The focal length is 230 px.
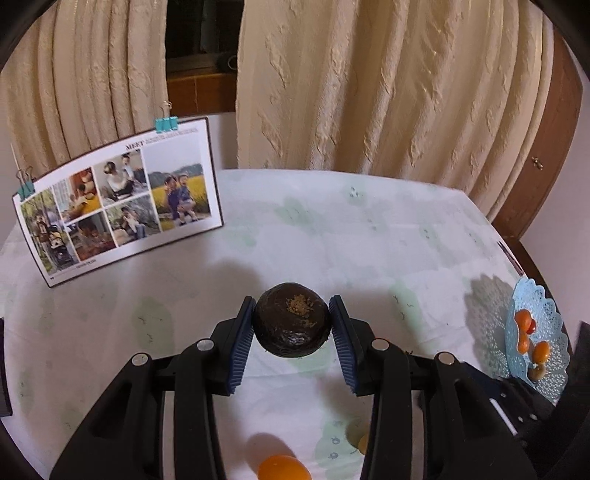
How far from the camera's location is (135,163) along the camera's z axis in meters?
0.198

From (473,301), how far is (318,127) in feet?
1.521

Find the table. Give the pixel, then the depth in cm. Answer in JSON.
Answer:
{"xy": [332, 222], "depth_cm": 31.9}

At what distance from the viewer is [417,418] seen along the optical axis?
0.143 m

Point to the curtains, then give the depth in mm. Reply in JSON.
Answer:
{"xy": [387, 85], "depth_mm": 392}

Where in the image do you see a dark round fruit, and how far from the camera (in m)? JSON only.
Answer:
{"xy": [292, 320], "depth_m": 0.099}

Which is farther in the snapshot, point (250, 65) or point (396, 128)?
point (396, 128)

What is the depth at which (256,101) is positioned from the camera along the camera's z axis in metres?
0.467

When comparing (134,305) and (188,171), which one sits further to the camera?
(188,171)

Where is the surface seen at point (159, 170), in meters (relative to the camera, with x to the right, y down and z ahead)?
(-0.152, -0.083, 0.218)

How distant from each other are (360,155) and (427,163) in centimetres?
35.6

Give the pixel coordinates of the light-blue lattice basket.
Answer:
(551, 329)

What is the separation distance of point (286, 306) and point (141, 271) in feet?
0.715

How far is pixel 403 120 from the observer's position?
53.1 cm

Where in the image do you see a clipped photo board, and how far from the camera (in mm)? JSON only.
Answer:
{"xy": [118, 199], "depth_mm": 203}

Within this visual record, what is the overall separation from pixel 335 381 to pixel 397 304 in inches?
4.63

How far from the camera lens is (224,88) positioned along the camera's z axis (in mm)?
471

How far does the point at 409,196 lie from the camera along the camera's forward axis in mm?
397

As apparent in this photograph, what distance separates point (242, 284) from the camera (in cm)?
23.6

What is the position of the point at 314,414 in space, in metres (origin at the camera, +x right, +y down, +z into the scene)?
(0.018, 0.146, 0.151)

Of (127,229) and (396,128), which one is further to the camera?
(396,128)

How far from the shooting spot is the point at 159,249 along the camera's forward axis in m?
0.253
